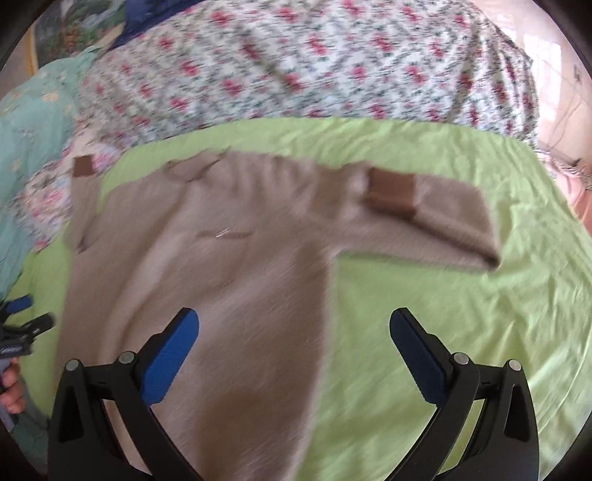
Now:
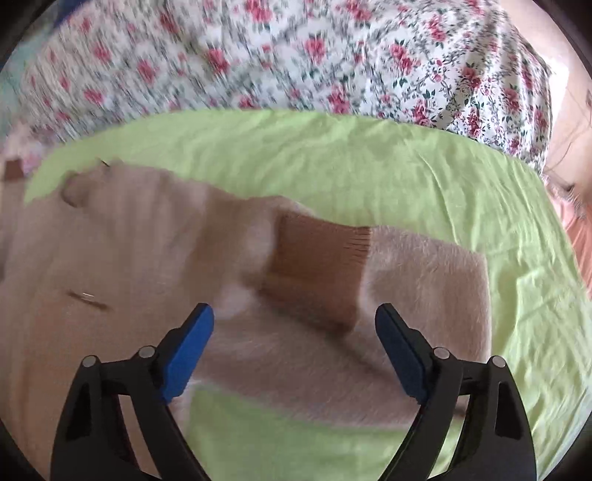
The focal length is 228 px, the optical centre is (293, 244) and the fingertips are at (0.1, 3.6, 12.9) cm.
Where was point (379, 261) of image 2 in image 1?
[423, 189]
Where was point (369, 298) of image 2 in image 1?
[422, 204]
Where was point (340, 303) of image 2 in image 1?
[408, 205]
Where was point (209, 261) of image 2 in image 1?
[326, 197]
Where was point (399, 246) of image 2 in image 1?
[431, 182]
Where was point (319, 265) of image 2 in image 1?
[394, 189]
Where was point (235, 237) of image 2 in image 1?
[343, 183]
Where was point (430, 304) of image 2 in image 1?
[454, 208]
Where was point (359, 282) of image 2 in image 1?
[414, 198]
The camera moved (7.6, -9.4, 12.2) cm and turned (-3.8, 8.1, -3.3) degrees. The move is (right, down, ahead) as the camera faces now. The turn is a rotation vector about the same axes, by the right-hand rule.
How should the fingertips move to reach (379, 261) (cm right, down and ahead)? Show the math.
In image 1: (423, 189)
Lens distortion: too large to triangulate
Depth by eye ≈ 15.8 cm
Right of the camera ≈ 6.3 cm
Down from the camera ≈ 1.3 cm
Offset = (right, down, depth) - fingertips = (6.3, 1.3, 15.8) - (0.1, 3.6, 12.9) = (6.2, -2.3, 2.9) cm
Between the fingers? no
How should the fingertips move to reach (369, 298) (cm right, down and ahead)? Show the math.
In image 1: (422, 204)
Lens distortion: too large to triangulate
Depth by eye ≈ 14.3 cm
Right of the camera ≈ 5.1 cm
Down from the camera ≈ 3.6 cm
Offset = (right, down, depth) - fingertips = (5.1, 3.6, 14.3) - (0.1, 3.6, 12.9) = (5.0, 0.0, 1.4) cm
Between the fingers? maybe
